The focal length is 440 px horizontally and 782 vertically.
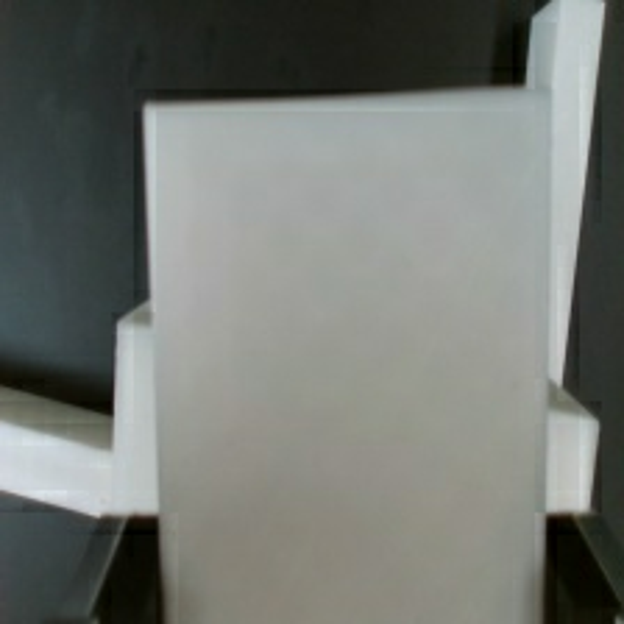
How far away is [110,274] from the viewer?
0.239 metres

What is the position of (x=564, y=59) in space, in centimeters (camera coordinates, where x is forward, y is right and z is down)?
(19.9, 11.2, -6.3)

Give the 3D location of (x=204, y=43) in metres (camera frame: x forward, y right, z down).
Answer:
(0.231, -0.059, -0.078)

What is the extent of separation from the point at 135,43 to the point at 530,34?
20.5cm

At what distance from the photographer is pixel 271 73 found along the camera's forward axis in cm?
23.2

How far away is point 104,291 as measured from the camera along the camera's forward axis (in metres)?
0.240

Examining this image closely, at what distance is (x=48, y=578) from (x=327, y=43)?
8.93 inches

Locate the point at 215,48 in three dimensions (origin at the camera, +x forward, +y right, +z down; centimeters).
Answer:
(23.1, -5.3, -7.6)

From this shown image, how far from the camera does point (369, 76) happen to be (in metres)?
0.230

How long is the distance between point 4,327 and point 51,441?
65 mm

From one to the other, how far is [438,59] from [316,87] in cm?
6.4

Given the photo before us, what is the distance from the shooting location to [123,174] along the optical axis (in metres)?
0.236

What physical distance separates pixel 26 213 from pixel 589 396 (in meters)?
0.308

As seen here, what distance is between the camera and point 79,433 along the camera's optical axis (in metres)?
0.216

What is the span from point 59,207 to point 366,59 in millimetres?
169

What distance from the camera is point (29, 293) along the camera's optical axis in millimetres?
240

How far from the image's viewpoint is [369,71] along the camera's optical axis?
230 mm

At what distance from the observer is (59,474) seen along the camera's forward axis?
208 millimetres
